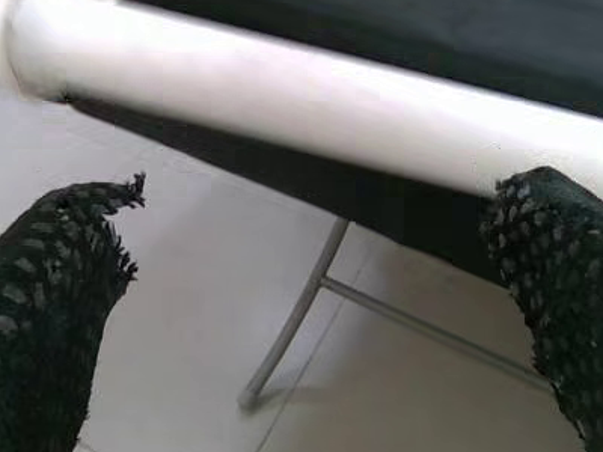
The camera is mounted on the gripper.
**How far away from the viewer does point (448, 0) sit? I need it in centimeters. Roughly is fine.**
25 centimeters.

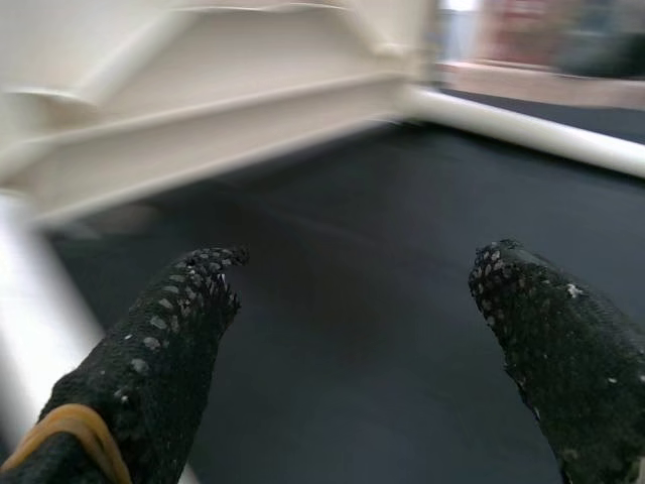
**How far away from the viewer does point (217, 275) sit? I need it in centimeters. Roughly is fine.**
9 centimeters.

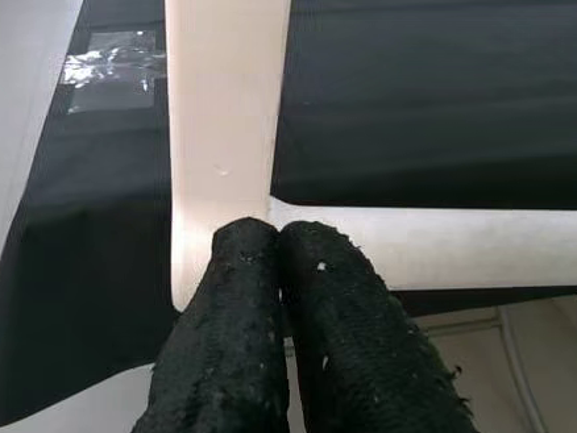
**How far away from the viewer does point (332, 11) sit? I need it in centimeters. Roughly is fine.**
50 centimeters.

